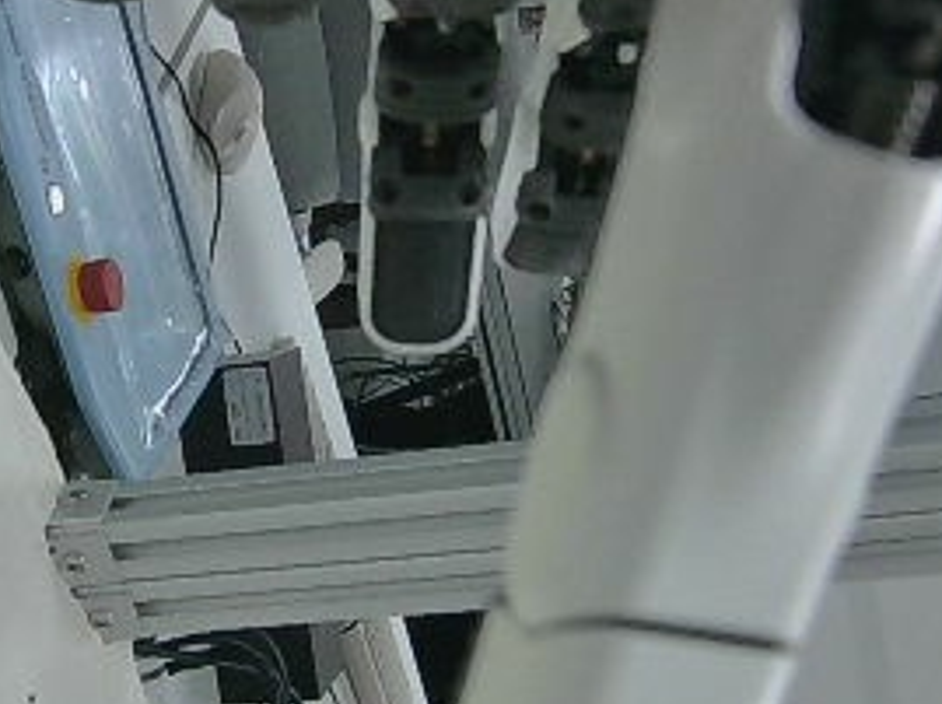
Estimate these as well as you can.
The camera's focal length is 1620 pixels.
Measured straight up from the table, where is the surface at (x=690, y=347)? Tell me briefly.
It's 28.1 centimetres up.
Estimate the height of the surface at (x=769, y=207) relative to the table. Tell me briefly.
Its height is 28.7 centimetres.
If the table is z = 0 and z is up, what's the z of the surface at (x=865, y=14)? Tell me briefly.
Its height is 29.3 centimetres.
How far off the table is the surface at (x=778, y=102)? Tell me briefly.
It's 28.8 centimetres up.
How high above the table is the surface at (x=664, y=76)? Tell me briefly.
Its height is 28.1 centimetres.
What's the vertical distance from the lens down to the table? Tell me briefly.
It's 28.5 centimetres up.
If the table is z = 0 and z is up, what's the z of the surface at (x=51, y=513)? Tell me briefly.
Its height is 0.0 centimetres.
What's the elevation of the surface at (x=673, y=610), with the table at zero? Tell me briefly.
It's 27.7 centimetres up.
